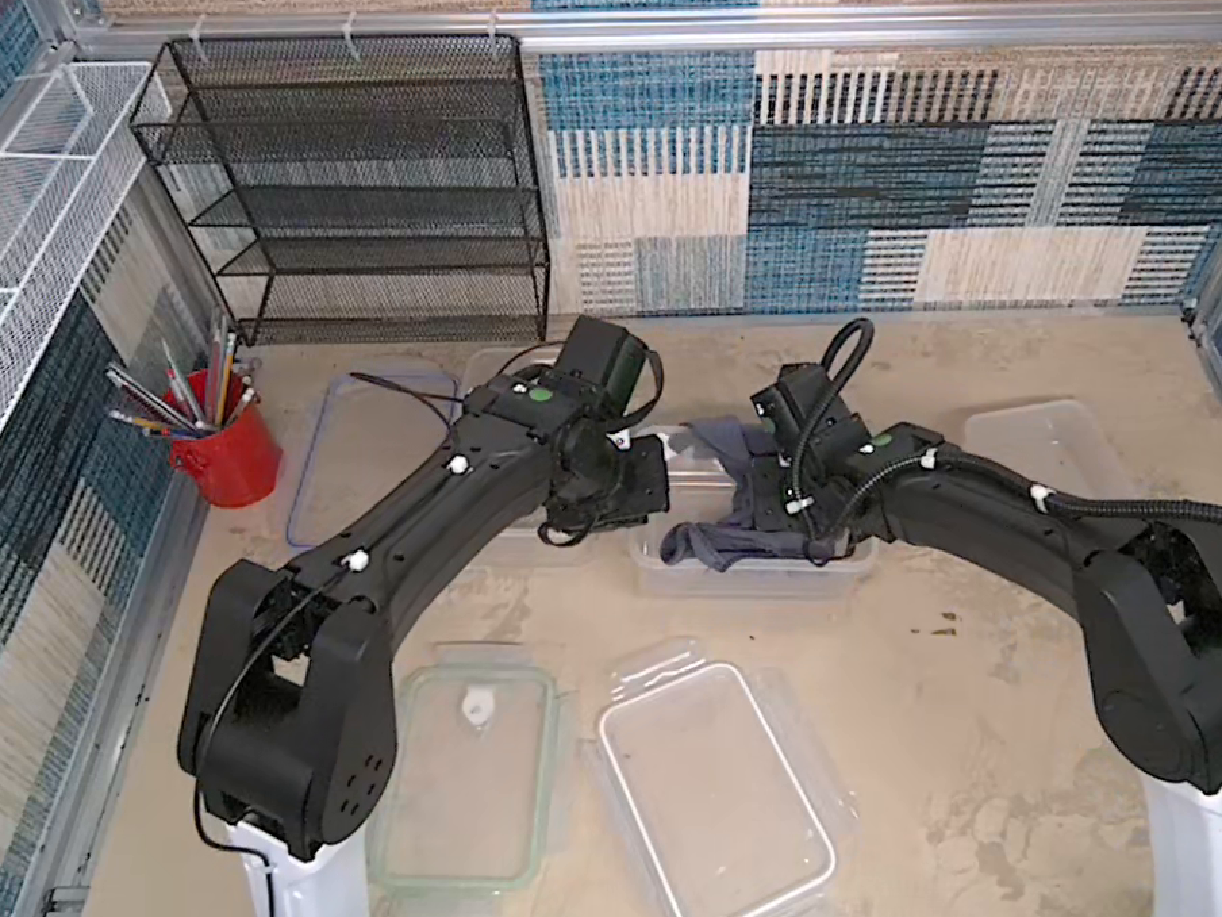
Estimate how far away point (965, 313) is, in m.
1.262
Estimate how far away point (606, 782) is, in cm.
87.0
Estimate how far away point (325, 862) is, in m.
0.530
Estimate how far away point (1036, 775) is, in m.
0.885
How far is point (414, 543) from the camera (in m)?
0.554
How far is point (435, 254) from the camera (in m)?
1.182
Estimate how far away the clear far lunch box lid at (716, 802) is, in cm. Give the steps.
True size ≈ 22.3 cm
Opposite edges: (594, 750), (839, 854)
Size in pixels = √((839 - 594)² + (854 - 750)²) = 266 px
Focal length ≈ 1030 px
Distance = focal length · true size / size in pixels = 1030 · 22.3 / 266 = 86.3 cm
